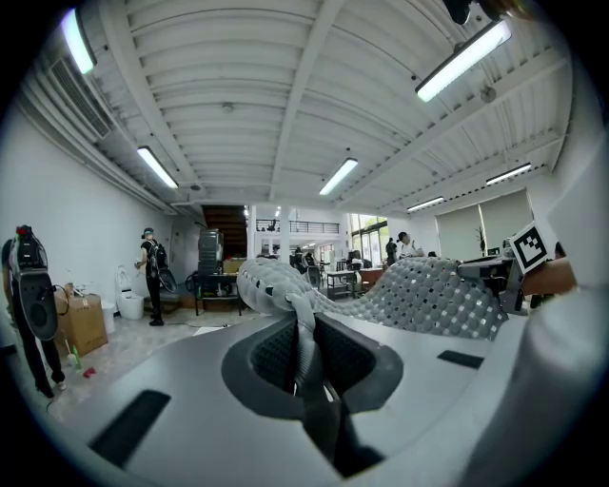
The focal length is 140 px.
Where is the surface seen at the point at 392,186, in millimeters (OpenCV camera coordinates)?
(2130, -1367, 3126)

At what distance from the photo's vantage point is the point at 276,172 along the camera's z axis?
2.35 m

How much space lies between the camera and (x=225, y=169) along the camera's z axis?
2331mm

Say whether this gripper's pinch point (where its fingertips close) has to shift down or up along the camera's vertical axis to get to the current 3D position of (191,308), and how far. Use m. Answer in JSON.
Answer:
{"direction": "down", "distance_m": 1.524}

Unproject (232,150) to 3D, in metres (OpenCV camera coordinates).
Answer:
(-1.152, -1.427, 1.880)

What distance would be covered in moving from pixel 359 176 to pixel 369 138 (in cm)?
106.5

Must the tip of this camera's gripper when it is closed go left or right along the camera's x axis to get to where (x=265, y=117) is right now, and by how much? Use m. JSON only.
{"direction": "left", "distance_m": 0.497}

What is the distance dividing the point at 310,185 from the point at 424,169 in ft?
8.24

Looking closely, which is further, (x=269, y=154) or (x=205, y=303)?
(x=205, y=303)

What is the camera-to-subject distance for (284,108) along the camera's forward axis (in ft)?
4.22

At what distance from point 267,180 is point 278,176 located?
54.4 cm

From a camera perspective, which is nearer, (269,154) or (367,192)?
(269,154)

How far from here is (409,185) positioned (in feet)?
9.80

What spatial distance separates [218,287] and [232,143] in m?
2.87

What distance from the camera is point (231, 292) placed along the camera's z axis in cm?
323.5

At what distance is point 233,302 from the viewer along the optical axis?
120.95 inches

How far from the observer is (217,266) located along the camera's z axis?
3.20 meters

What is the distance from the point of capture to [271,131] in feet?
5.32

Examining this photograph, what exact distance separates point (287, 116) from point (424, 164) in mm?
2599

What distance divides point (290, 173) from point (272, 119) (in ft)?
4.12

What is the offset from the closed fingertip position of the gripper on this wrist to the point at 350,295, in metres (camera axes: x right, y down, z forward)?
(1.249, 1.472, 3.747)

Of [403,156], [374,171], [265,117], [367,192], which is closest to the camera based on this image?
[265,117]

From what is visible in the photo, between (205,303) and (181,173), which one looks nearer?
(181,173)

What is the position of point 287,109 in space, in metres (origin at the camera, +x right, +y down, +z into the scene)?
(-0.196, -1.396, 1.192)

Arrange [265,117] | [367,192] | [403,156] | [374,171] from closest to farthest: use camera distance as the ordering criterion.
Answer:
[265,117] → [403,156] → [374,171] → [367,192]

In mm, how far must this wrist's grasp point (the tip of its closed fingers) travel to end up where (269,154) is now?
2528

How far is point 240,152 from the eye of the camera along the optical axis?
194.9 centimetres
